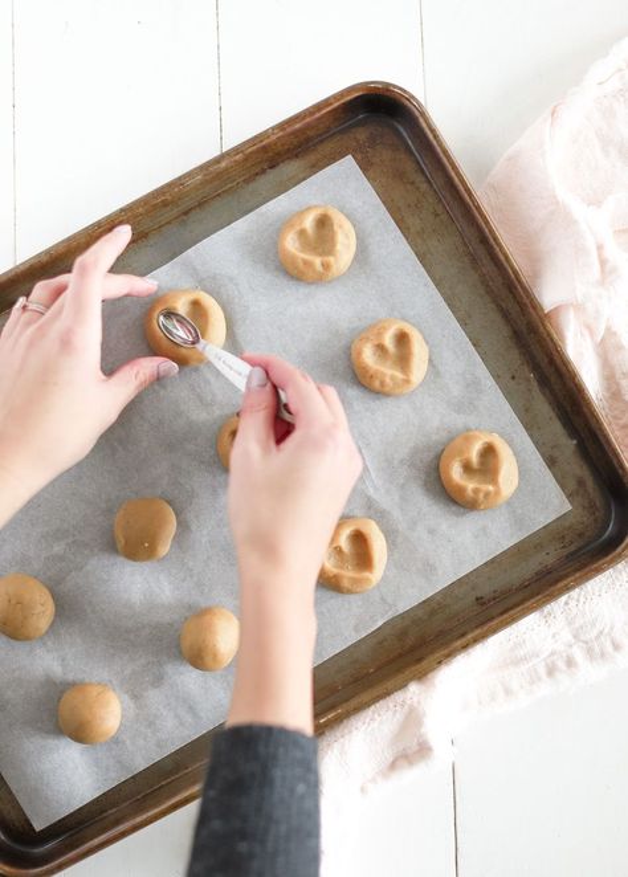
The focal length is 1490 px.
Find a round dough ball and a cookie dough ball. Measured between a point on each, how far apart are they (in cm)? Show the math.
Round dough ball: at (354, 557), depth ≈ 89.7 cm
Cookie dough ball: at (196, 314), depth ≈ 90.4 cm
Gap in the image plane ≈ 17.4 cm
Depth gap = 90.4 - 89.7 = 0.7 cm
Straight-line distance = √(gap in the image plane² + depth gap²) = √(17.4² + 0.7²) = 17.4 cm
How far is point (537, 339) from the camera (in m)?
0.912
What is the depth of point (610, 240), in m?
0.950
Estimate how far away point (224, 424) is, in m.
0.904
